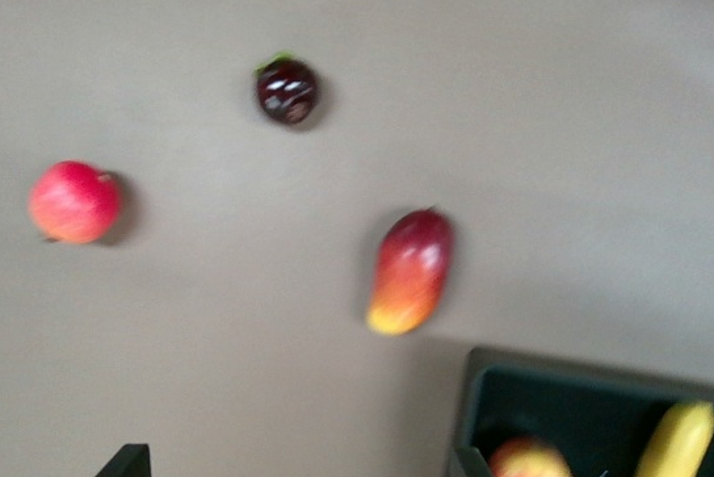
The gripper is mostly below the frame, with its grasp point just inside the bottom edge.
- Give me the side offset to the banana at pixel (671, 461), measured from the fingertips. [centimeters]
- Right by 31.6 cm.
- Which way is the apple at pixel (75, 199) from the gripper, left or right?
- Left.
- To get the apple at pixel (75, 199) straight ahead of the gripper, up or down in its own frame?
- Up.
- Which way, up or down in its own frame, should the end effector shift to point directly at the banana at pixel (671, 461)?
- Down.
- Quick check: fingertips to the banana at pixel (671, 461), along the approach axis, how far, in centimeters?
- 28.1 cm.
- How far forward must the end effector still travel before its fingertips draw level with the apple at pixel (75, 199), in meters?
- 0.318 m.
